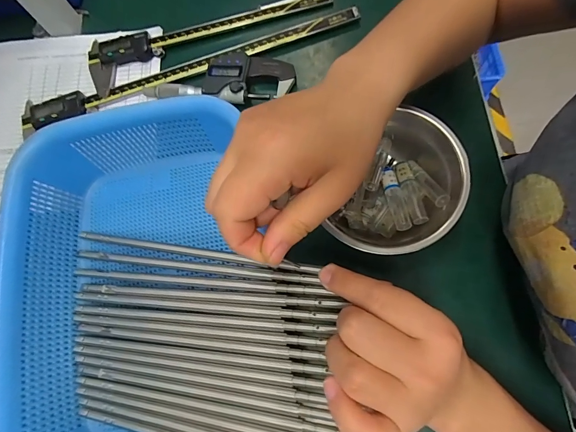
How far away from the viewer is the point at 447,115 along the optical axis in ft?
1.22

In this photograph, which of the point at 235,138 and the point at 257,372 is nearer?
the point at 235,138

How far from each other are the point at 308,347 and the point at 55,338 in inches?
8.90

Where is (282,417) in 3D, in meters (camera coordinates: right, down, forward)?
(-0.004, 0.125, 0.208)

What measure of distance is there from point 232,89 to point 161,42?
4.55 inches

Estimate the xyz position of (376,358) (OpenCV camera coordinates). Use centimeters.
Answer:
(4.3, 7.0, 16.5)

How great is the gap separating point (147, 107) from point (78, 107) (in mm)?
136

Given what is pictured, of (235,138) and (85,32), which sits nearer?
(235,138)

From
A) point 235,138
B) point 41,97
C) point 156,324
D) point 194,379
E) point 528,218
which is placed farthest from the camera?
point 41,97

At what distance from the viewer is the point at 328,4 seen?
38.3cm

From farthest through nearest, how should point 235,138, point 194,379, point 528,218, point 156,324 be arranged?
point 156,324
point 194,379
point 528,218
point 235,138

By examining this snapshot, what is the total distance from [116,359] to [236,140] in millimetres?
222

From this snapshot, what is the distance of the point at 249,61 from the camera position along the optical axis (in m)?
0.36

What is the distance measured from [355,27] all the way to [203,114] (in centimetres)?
20.7

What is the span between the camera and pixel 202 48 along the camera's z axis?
0.39m

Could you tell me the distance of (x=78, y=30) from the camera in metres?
0.40

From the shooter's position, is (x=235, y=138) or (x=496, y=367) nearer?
(x=235, y=138)

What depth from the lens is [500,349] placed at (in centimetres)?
27.3

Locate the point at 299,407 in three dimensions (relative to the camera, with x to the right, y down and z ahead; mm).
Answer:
(7, 117, 206)

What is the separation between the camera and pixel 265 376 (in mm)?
220

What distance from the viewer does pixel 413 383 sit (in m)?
0.16

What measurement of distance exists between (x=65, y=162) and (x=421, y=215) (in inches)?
12.46

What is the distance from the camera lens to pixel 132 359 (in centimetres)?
27.3
